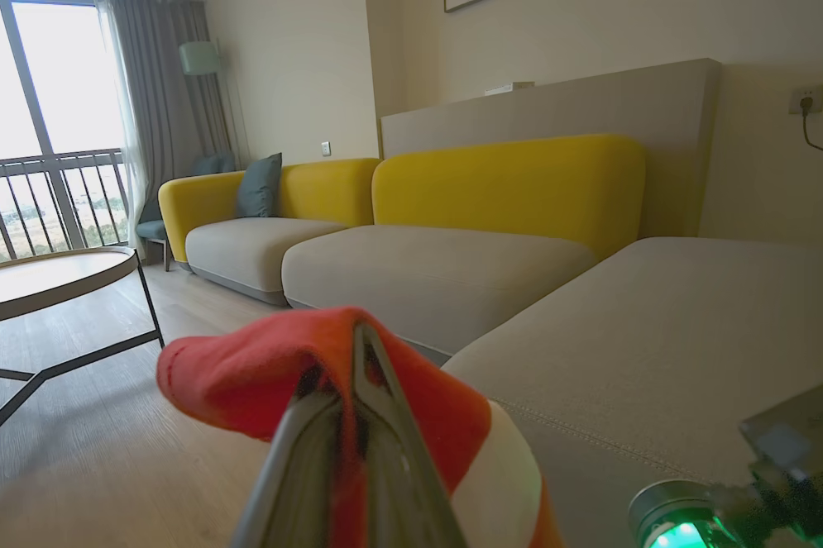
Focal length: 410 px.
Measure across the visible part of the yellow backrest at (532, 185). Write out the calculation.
Physical size ≈ 109.7 cm
Edges: (381, 164), (641, 201)
Apparent size = √((641 − 381)² + (201 − 164)²) = 263 px
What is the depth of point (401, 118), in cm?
217.8
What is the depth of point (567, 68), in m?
1.774
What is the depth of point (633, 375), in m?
0.531
